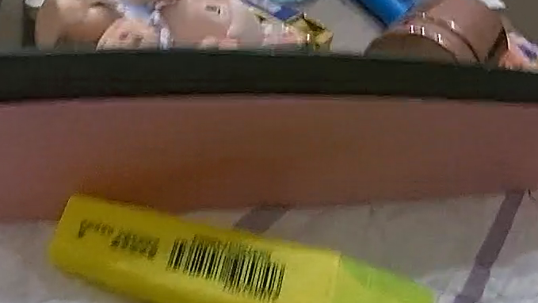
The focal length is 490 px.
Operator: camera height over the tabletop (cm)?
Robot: 11.7
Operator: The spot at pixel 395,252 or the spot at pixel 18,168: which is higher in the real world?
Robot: spot at pixel 18,168
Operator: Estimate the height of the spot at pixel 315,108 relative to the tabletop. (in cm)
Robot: 4.0
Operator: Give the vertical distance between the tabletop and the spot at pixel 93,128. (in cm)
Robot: 3.4
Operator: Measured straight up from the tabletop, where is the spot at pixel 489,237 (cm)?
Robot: 0.0
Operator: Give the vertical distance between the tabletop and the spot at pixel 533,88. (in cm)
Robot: 5.2
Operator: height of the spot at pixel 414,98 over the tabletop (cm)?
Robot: 4.5
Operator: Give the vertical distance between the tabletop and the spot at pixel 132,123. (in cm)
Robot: 3.5
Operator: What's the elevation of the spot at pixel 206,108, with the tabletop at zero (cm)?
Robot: 4.0
